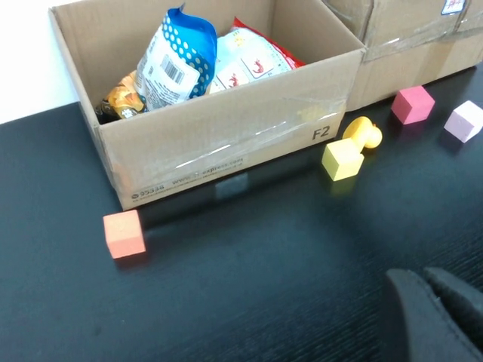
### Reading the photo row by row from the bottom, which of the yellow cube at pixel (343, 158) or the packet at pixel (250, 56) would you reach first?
the yellow cube

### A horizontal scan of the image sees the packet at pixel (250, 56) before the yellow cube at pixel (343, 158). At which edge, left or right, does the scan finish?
right

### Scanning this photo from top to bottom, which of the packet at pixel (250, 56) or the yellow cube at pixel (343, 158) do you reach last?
the yellow cube

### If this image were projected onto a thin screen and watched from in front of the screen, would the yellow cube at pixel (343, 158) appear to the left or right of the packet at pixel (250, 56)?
right

